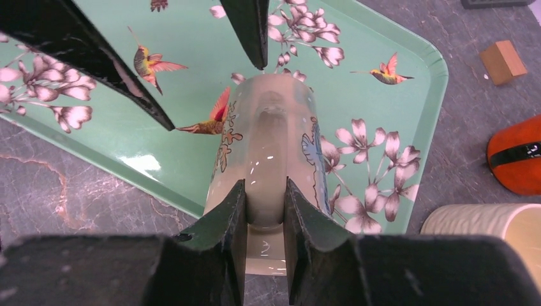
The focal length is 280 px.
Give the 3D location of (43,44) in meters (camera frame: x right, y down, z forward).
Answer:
(-0.072, -0.035, 0.088)

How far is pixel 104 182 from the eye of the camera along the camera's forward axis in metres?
0.241

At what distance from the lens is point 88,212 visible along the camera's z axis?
232mm

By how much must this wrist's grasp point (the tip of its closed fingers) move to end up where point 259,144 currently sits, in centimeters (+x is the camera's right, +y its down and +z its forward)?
(-0.3, -2.1, -1.8)

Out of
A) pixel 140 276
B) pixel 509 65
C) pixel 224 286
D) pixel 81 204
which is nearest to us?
pixel 140 276

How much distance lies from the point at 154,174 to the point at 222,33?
0.551ft

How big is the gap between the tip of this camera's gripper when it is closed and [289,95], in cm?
7.9

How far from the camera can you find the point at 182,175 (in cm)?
25.1

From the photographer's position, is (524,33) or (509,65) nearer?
(509,65)

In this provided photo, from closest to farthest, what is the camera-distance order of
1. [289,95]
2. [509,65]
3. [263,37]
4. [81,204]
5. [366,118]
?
[263,37] < [289,95] < [81,204] < [366,118] < [509,65]

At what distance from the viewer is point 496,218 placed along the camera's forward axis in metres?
0.217

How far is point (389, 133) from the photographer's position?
305 millimetres

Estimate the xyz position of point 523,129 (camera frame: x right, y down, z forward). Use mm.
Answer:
(270, -26, 291)

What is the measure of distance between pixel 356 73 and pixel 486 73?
0.642 ft

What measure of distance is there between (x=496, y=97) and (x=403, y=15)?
16.2 centimetres

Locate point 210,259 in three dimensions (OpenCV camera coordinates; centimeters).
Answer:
(-1.1, 1.9, 4.9)

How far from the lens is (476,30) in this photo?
1.264 feet

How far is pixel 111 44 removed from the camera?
27.3 cm

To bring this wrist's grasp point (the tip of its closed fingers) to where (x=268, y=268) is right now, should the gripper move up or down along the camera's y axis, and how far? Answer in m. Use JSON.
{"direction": "down", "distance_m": 0.044}

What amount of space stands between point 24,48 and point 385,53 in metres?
0.380

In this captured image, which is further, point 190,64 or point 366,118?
point 366,118

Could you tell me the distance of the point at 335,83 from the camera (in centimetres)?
31.0

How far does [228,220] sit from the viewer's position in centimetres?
9.0

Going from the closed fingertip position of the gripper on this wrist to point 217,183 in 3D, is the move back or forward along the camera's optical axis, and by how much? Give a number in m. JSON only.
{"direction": "forward", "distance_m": 0.025}

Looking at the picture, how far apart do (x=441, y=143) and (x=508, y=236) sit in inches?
4.43

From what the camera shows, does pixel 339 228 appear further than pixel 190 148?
No

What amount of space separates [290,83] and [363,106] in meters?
0.136
